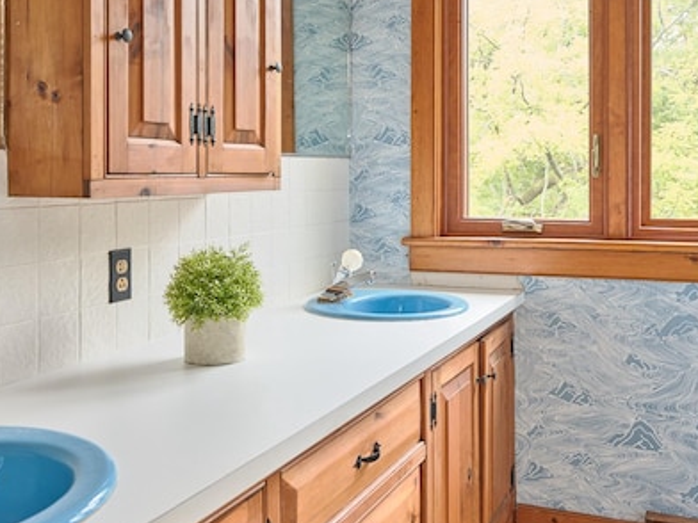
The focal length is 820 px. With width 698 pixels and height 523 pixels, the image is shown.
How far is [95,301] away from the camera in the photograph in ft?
5.93

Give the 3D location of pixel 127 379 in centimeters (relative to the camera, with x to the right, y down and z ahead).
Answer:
(-43, 23, 162)

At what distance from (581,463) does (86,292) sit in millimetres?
1795

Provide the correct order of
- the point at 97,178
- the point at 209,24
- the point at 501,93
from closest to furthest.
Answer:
the point at 97,178, the point at 209,24, the point at 501,93

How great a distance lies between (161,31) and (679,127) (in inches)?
69.8

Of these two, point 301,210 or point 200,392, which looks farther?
point 301,210

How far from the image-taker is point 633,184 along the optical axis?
2697mm

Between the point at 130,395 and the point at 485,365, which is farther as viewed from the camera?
the point at 485,365

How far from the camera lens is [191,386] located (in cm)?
157

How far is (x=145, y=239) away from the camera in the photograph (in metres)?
1.96

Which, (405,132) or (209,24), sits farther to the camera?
(405,132)

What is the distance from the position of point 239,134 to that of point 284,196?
2.35ft

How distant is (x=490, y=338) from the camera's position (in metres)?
2.49

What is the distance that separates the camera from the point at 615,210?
2.71 metres

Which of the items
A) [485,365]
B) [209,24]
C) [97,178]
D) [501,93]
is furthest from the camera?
[501,93]

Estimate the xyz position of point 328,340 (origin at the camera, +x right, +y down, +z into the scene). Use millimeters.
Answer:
(-49, 191, 1995)

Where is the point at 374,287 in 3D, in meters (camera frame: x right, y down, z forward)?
(0.09, 0.09, 2.94)

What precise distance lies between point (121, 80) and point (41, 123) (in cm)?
16

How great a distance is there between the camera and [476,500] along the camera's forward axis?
2406 mm

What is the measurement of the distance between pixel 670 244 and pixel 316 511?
5.43 ft

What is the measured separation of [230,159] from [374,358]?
552 mm

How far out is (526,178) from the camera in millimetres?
2861

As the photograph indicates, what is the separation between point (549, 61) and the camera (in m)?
2.79
